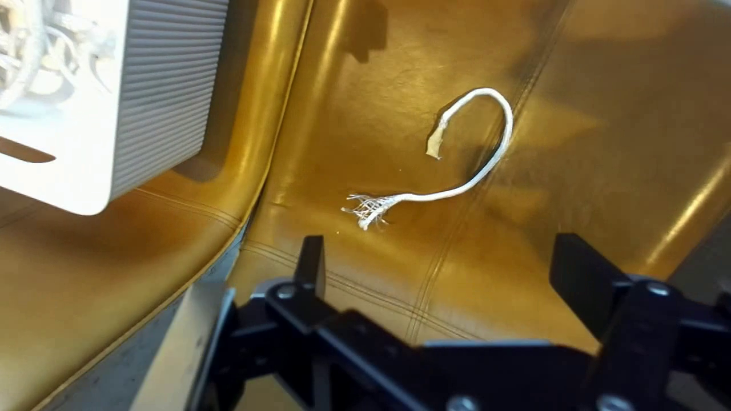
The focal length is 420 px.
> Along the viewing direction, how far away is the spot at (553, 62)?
392mm
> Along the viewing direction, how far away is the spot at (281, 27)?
406mm
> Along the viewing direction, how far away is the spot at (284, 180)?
463mm
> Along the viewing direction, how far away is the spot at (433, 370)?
80mm
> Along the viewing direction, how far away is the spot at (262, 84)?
428mm
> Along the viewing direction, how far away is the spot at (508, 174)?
426mm
